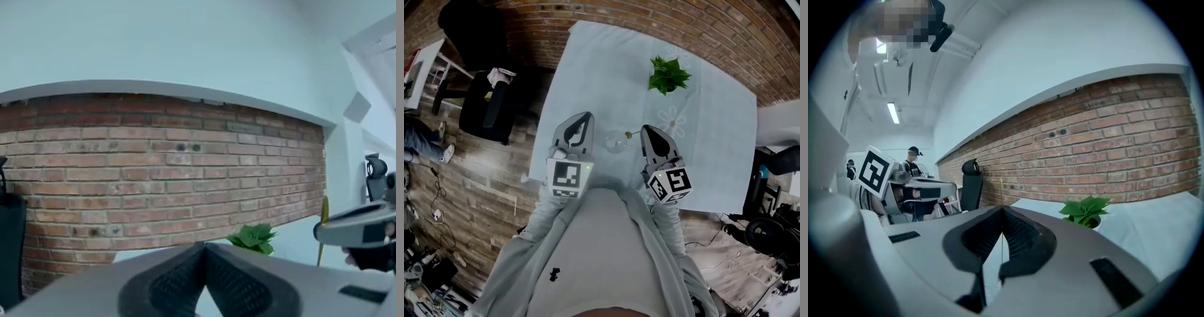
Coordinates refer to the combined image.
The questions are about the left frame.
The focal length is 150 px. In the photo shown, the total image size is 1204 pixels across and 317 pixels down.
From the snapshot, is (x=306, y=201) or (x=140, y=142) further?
(x=306, y=201)

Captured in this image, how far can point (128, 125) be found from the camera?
2.021 ft

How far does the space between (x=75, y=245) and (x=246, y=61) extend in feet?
3.746

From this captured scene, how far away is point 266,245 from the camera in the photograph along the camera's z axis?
345 mm

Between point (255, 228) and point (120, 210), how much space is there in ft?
1.688

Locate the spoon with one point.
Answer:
(325,209)

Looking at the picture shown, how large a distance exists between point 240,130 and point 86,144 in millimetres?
722

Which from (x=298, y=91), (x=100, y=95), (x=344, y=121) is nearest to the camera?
(x=100, y=95)

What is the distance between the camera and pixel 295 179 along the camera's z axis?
854mm

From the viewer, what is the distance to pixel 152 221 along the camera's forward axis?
594mm

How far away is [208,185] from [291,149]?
61.2cm

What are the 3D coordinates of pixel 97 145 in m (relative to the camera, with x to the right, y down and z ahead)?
(-0.417, -0.058, 0.570)

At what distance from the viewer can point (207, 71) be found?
0.594 m

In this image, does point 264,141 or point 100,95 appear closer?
point 100,95

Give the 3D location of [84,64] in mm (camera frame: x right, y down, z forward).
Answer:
(-432, -358, 457)

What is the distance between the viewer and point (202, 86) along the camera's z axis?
582 millimetres

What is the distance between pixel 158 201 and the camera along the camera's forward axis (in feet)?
2.009

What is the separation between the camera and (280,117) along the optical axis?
873 mm
